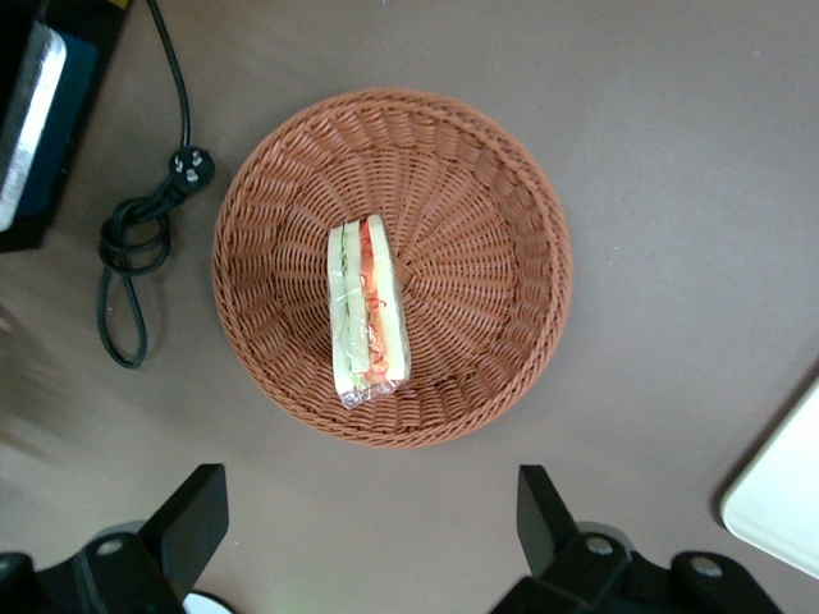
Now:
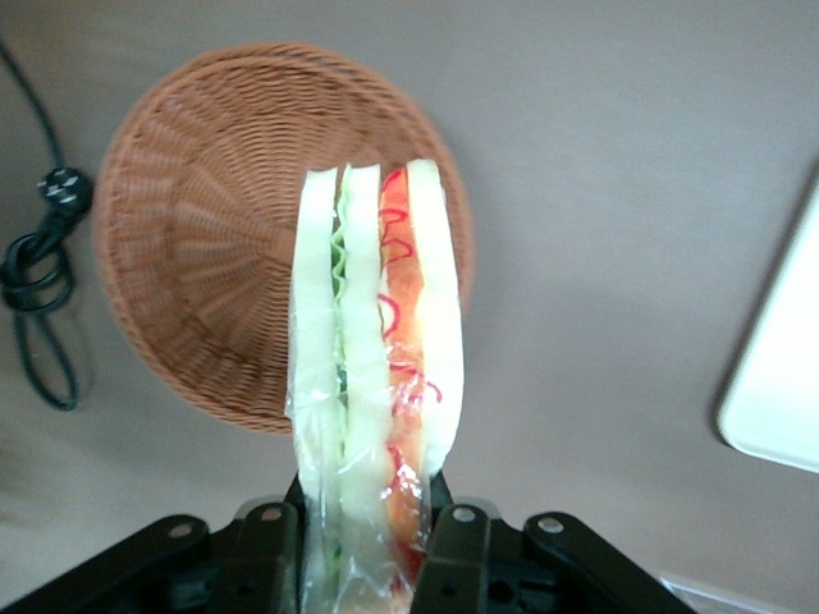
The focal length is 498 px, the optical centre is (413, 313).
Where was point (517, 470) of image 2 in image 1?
hidden
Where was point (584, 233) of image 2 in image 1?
[652, 320]
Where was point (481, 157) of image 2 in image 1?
[582, 234]
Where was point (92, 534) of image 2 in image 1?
[121, 484]
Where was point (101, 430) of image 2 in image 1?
[156, 392]
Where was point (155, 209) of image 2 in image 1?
[274, 207]
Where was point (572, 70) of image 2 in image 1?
[682, 180]
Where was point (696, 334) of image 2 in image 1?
[722, 427]
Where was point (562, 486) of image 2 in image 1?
hidden
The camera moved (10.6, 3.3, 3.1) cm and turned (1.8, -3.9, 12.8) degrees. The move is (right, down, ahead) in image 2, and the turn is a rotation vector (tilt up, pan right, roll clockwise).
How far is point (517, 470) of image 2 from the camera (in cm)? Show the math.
Same point in image 1: hidden, so can't triangulate
Estimated depth ~ 45.3 cm
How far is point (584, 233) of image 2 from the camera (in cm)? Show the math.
Same point in image 1: (652, 320)
Lens distortion: small
Without the rotation = (652, 320) rotated by (-1.8, 3.9, -12.8) degrees = (692, 277)
Shift in x = 692 - 584 = 108 px
Pixels from centre = 692 - 413 = 279 px
Depth = (focal length * move right - pixels from centre * move ahead) / shift = (498 * 10.6 - 279 * 3.1) / 108 = (5278.8 - 864.9) / 108 = 4413.9 / 108 = 40.9 cm
